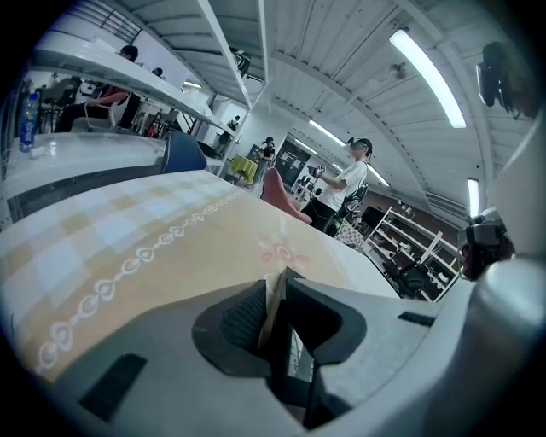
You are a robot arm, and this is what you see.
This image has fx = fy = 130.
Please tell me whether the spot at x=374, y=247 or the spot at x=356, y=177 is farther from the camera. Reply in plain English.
The spot at x=374, y=247 lies farther out.
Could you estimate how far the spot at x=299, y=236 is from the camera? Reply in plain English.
337 mm.
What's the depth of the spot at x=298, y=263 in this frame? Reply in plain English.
Depth: 224 mm.
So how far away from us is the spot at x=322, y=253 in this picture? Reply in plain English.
I'd estimate 320 mm.
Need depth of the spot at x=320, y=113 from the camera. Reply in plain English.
Roughly 3014 mm.
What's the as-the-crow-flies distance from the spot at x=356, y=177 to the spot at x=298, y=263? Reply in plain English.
They're about 1363 mm apart.
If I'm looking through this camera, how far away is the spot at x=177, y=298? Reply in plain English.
Depth: 83 mm.
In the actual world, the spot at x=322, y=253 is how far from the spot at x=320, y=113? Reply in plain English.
Roughly 4241 mm in a straight line.
